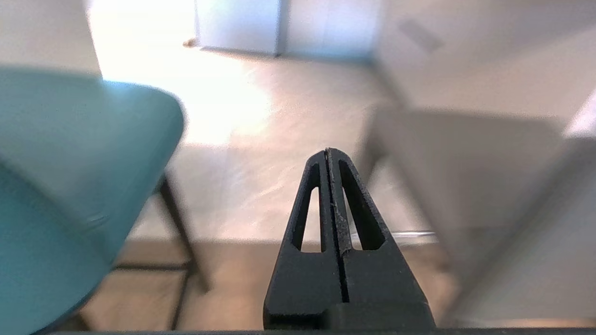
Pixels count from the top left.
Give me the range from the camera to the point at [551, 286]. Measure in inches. 10.8 in
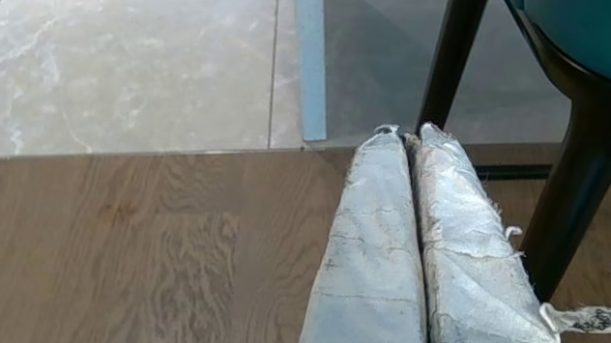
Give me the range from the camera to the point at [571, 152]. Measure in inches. 15.3 in
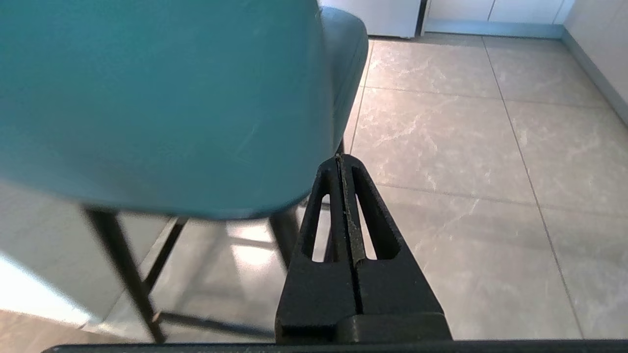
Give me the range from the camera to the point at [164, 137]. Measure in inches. 7.6 in
